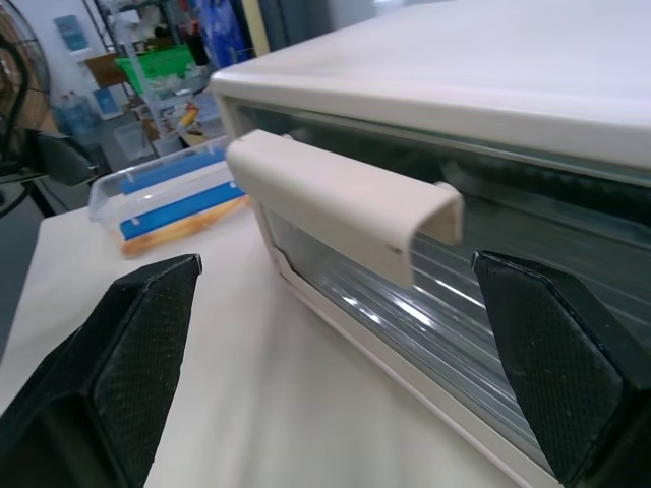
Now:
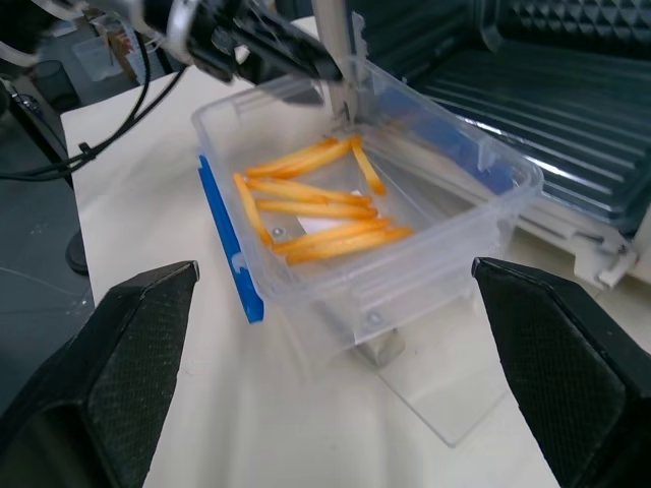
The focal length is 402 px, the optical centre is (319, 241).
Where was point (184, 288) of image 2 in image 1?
on the gripper
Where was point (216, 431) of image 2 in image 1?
out of view
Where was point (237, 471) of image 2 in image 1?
out of view
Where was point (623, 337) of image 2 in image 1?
on the gripper
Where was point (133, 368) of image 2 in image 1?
on the gripper
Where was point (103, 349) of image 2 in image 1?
on the gripper
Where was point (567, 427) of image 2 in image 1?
on the gripper
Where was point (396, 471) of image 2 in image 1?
out of view
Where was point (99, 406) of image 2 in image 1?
on the gripper
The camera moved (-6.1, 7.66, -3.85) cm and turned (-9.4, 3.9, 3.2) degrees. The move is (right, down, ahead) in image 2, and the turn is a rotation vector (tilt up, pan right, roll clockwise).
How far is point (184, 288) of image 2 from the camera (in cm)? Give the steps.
Same point in image 1: it moves with the camera, so can't triangulate
Estimated depth ≈ 9.5 cm
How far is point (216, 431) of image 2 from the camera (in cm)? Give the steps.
Same point in image 1: out of view, so can't triangulate
Estimated depth ≈ 21.9 cm
